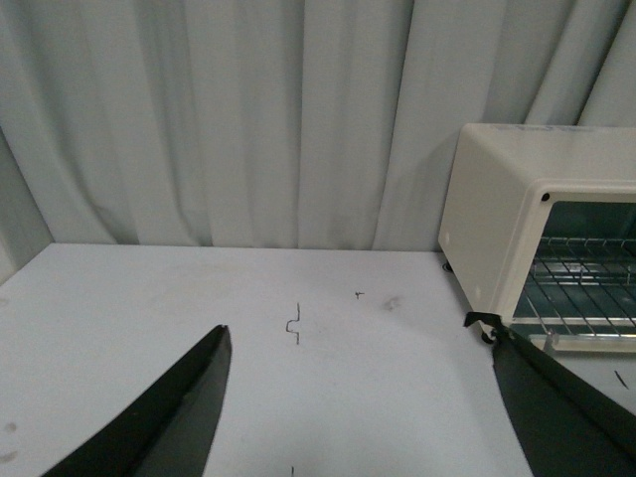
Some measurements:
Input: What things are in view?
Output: Toaster oven, wire rack, white table, curtains, gripper fingers
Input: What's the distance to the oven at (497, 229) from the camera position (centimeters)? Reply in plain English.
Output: 39.2 cm, roughly.
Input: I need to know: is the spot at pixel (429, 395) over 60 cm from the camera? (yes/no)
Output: No
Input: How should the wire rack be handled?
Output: Make sure it's cool, then grip its front edge and slide it out slowly and level.
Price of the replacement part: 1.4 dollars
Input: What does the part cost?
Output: 1.4 dollars
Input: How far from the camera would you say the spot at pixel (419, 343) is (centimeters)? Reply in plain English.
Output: 44.7 cm.
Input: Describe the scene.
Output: A white tabletop with a few dark marks and smudges stands in front of pale grey curtains. On the right is a cream, oven-like appliance with a wire rack inside, partly cut off by the frame. Two dark gripper fingers reach in from the bottom of the view.
